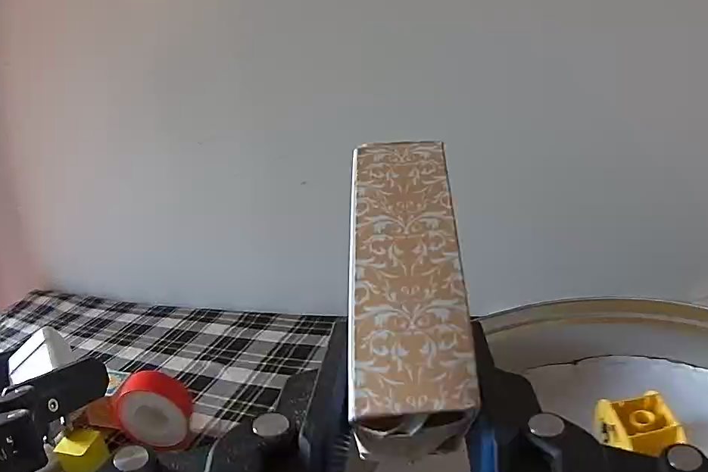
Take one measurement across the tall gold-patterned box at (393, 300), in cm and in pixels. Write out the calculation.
True size ≈ 2.4 cm
Edges: (349, 301), (468, 300)
Apparent size = √((468 - 349)² + (301 - 300)²) = 119 px
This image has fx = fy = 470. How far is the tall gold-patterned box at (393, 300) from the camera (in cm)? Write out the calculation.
Depth = focal length × true size / apparent size = 470 × 2.4 / 119 = 9.5 cm
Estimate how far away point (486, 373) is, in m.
0.094
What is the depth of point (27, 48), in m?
0.477
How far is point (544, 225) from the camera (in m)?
0.395
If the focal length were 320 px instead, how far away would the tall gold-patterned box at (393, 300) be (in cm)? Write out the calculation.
Depth = focal length × true size / apparent size = 320 × 2.4 / 119 = 6.5 cm
